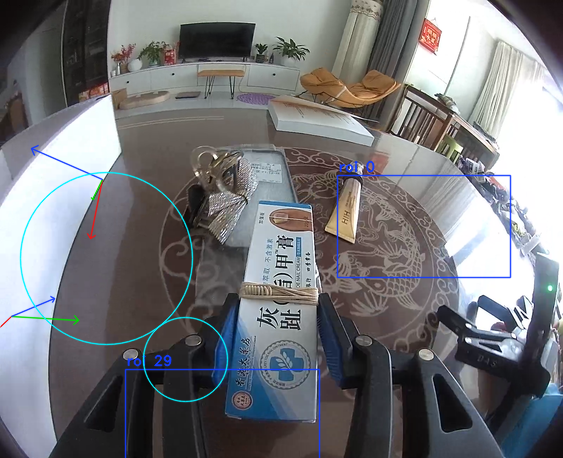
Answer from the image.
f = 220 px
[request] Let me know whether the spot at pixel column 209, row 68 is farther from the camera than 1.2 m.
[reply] yes
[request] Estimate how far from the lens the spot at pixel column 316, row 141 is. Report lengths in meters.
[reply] 0.355
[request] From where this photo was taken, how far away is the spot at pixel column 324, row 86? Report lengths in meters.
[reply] 1.499
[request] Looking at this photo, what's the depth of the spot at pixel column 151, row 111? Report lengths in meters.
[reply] 1.602
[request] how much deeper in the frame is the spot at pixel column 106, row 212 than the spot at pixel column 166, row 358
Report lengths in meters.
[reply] 0.123
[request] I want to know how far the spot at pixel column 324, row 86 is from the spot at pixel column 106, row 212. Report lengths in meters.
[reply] 1.979
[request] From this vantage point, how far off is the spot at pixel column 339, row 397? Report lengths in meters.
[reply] 0.124
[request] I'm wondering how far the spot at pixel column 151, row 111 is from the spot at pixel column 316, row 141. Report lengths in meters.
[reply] 2.138
